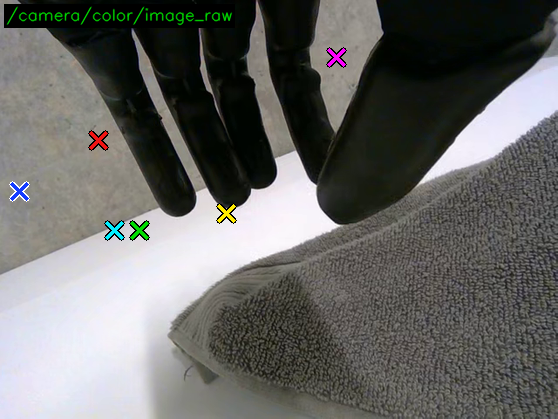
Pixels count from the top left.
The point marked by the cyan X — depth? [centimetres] 54.0
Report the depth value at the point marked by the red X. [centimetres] 51.6
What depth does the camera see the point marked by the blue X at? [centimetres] 49.2
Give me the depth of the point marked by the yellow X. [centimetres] 49.2
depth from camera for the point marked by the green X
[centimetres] 51.5
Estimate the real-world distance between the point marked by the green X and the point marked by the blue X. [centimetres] 17.8
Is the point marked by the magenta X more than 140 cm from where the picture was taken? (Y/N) N
